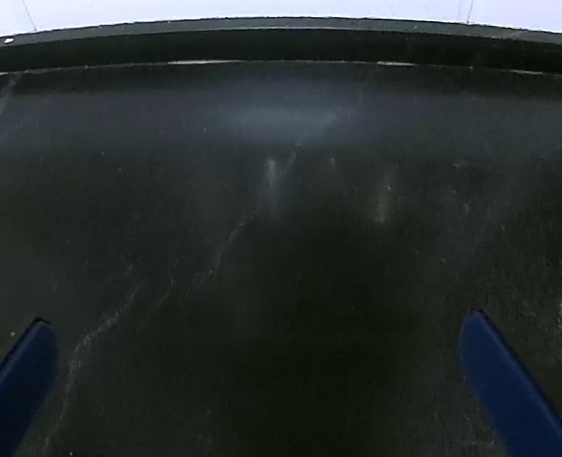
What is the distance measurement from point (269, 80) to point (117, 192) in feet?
0.577

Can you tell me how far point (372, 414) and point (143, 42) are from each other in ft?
1.275

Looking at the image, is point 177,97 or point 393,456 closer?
point 393,456

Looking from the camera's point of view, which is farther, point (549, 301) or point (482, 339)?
point (549, 301)

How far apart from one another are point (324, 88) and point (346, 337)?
0.765 ft

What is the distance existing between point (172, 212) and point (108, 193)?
61mm

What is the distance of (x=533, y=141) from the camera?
1.337ft

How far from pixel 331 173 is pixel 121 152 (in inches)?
7.17

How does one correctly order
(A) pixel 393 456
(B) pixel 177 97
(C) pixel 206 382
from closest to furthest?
1. (A) pixel 393 456
2. (C) pixel 206 382
3. (B) pixel 177 97

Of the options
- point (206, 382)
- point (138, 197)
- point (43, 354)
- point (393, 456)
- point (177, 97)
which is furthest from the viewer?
point (177, 97)

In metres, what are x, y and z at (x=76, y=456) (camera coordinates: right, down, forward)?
(-0.133, 0.156, 0.290)

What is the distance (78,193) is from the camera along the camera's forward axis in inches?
15.63

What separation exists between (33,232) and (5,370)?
0.328m

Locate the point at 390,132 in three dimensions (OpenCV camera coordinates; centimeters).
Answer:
(9.5, -8.1, 41.7)

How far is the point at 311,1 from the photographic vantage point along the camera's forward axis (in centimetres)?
42.3

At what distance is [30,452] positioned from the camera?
28.9cm

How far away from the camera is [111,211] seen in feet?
1.268

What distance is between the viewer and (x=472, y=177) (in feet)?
1.282

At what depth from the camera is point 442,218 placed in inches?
14.68

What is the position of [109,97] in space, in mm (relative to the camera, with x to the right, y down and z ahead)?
(-167, -126, 454)

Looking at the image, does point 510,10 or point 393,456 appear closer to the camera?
point 393,456

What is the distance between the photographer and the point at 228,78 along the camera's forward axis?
0.459m

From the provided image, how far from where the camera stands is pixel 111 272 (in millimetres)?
359
